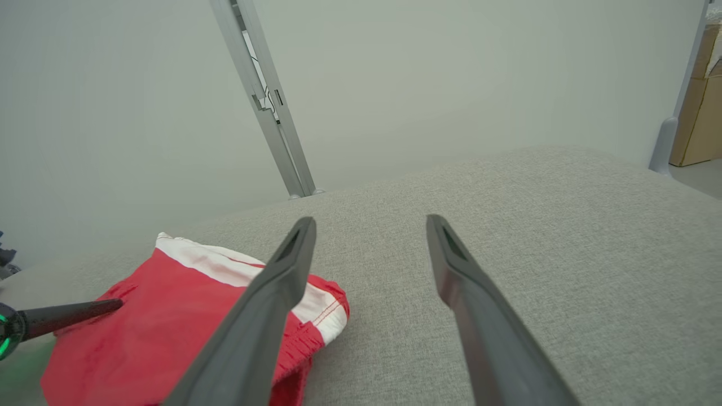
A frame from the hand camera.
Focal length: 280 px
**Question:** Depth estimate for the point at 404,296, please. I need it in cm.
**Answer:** About 22.4 cm

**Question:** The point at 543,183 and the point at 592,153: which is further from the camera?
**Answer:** The point at 592,153

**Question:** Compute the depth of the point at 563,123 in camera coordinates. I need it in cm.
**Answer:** About 68.2 cm

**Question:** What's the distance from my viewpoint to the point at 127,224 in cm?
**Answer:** About 77.4 cm

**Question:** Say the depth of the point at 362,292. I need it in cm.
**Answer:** About 23.5 cm

